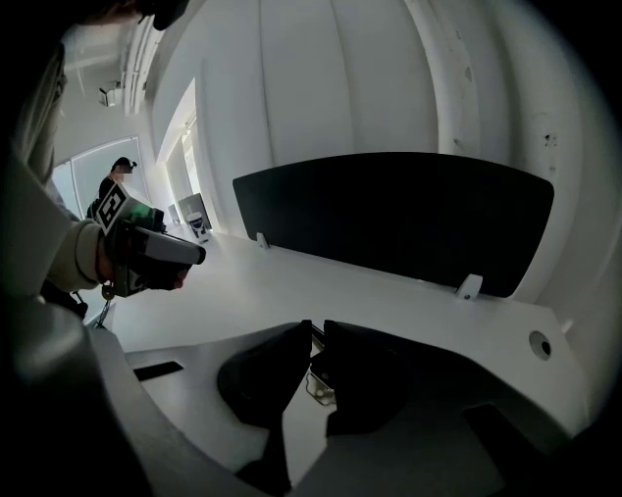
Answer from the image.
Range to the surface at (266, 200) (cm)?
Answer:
The camera is 42.3 cm from the surface at (266, 200).
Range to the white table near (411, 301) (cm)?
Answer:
The camera is 25.3 cm from the white table near (411, 301).
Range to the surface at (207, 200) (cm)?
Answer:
The camera is 89.5 cm from the surface at (207, 200).
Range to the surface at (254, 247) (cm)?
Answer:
The camera is 56.3 cm from the surface at (254, 247).
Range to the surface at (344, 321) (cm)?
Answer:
The camera is 24.9 cm from the surface at (344, 321).
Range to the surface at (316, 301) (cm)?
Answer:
The camera is 30.1 cm from the surface at (316, 301).
